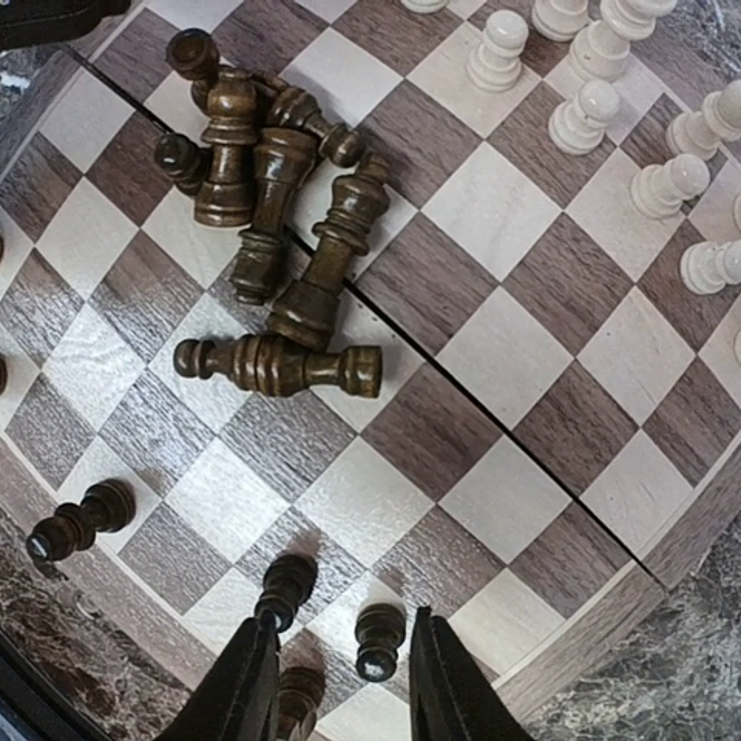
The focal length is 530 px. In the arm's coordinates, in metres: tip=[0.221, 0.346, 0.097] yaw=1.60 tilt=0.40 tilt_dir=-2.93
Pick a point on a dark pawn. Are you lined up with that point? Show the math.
Dark pawn: at (107, 508)
Going straight down, the gripper lands at: (359, 536)
Gap right in the image ≈ -0.077 m
Gap up in the image ≈ 0.007 m
Image right, in the arm's axes = (cos(yaw), sin(yaw)) = (cos(1.60), sin(1.60)) = (-0.029, 1.000)
Image up, in the arm's axes = (-sin(yaw), cos(yaw)) = (-1.000, -0.029)
Move = gap right × image right + gap up × image up = -0.077 × (-0.029, 1.000) + 0.007 × (-1.000, -0.029) = (-0.005, -0.077) m
New position = tip + move = (0.221, 0.346) + (-0.005, -0.077) = (0.216, 0.269) m
Distance to move = √((-0.005)² + (-0.077)²) = 0.077 m
Lined up (within 0.02 m)? 0.077 ≥ 0.02, so no
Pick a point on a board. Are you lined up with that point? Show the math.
Board: at (567, 408)
Going straight down, the gripper lands at: (359, 536)
Gap right in the image ≈ 0.060 m
Gap up in the image ≈ 0.038 m
Image right, in the arm's axes = (cos(yaw), sin(yaw)) = (cos(1.60), sin(1.60)) = (-0.029, 1.000)
Image up, in the arm's axes = (-sin(yaw), cos(yaw)) = (-1.000, -0.029)
Move = gap right × image right + gap up × image up = 0.060 × (-0.029, 1.000) + 0.038 × (-1.000, -0.029) = (-0.040, 0.059) m
New position = tip + move = (0.221, 0.346) + (-0.040, 0.059) = (0.181, 0.405) m
Distance to move = √((-0.040)² + 0.059²) = 0.071 m
Lined up (within 0.02 m)? 0.071 ≥ 0.02, so no
